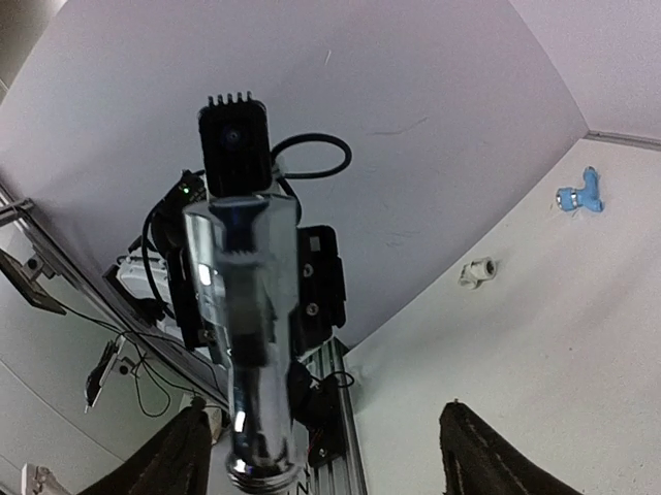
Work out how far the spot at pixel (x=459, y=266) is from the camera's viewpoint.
about 65.7 centimeters

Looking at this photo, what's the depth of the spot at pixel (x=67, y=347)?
about 116.8 centimeters

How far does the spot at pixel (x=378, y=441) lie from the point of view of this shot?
about 47.9 centimeters

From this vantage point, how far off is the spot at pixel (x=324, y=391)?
about 63.3 centimeters

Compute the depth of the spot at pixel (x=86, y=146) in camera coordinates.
about 58.5 centimeters

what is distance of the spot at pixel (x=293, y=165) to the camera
about 62.5 centimeters

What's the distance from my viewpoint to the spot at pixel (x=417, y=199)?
about 65.4 centimeters

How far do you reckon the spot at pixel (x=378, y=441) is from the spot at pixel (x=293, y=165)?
about 48.4 centimeters

